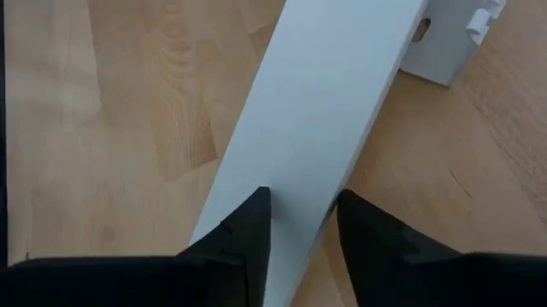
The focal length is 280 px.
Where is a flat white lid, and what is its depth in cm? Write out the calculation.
Pixel: (316, 119)
Opposite edges: (243, 108), (356, 158)
Apparent size = √((356 - 243)² + (158 - 108)²) = 124 px
True size ≈ 4.8 cm
Distance = focal length · true size / apparent size = 280 · 4.8 / 124 = 10.8 cm
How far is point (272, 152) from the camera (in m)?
0.10
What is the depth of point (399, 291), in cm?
6.1
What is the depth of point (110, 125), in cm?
21.0
